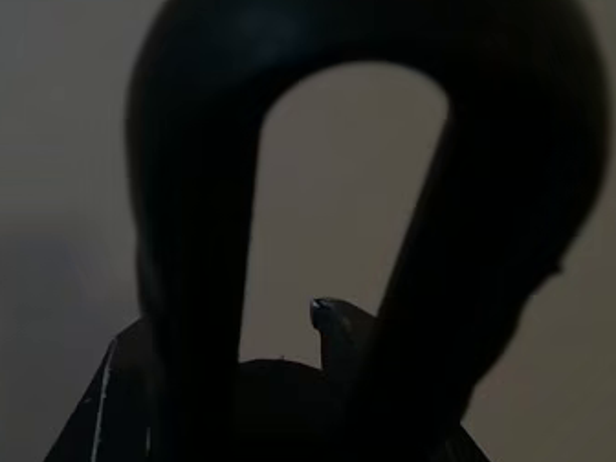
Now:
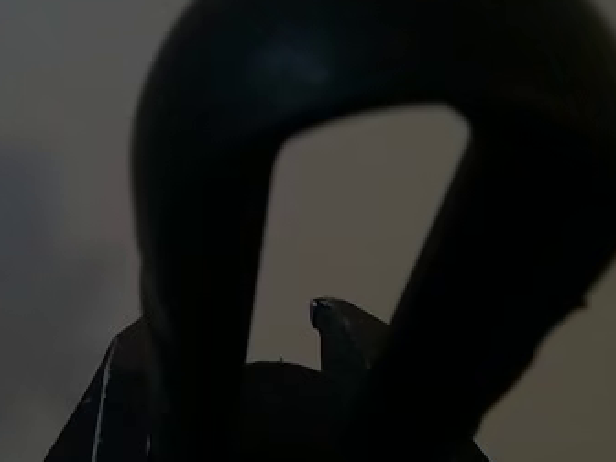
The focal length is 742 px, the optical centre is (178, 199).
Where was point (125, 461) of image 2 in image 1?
on the gripper
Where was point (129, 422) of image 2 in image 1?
on the gripper
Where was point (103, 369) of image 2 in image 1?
on the gripper
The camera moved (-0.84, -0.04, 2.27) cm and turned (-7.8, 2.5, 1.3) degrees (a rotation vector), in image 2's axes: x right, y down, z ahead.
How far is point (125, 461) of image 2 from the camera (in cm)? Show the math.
In image 1: it moves with the camera, so can't triangulate
Depth ≈ 7.2 cm
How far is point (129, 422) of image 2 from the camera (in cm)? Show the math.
In image 1: it moves with the camera, so can't triangulate
Depth ≈ 7.7 cm
